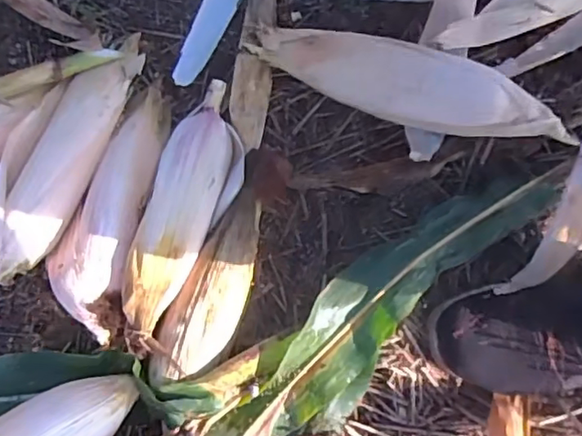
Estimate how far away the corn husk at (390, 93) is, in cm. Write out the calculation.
Endpoints: (244, 44), (563, 125)
Actual span ≈ 31.3 cm
Span in the image = √((563 - 244)² + (125 - 44)²) = 329 px
Focal length ≈ 590 px
Distance = focal length × actual span / span in the image = 590 × 31.3 / 329 = 56.1 cm
